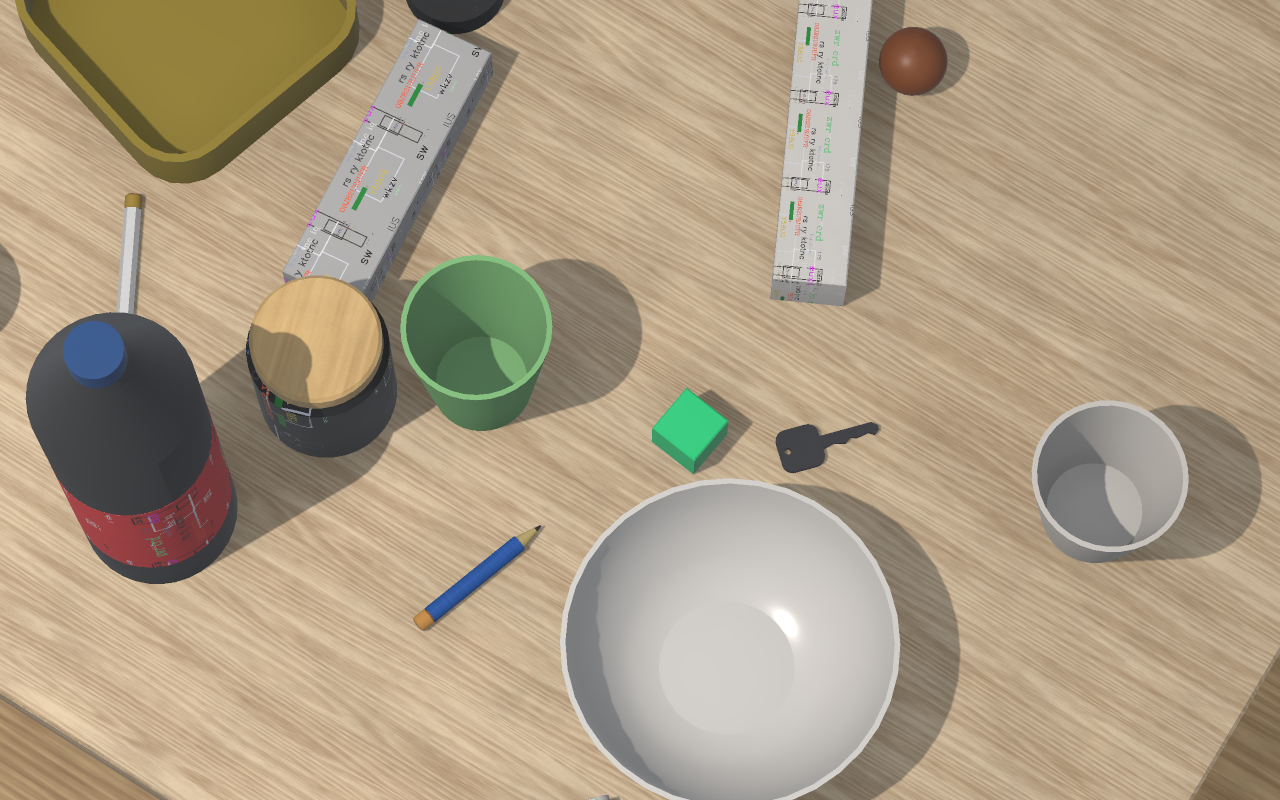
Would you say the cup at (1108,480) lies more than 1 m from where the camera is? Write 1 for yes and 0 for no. 1
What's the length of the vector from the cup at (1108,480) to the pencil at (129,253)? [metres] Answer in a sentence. The cup at (1108,480) and the pencil at (129,253) sit about 0.57 m from each other.
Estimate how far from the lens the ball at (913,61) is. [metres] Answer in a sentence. From where the picture was taken, the ball at (913,61) is about 2.33 m away.
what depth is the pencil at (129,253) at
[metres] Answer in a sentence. In camera coordinates, the pencil at (129,253) has a depth of 2.32 m.
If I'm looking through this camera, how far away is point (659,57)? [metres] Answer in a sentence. Point (659,57) sits 2.37 m from the camera.
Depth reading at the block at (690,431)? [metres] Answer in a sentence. Along the camera's viewing axis, the block at (690,431) is 2.27 m out.
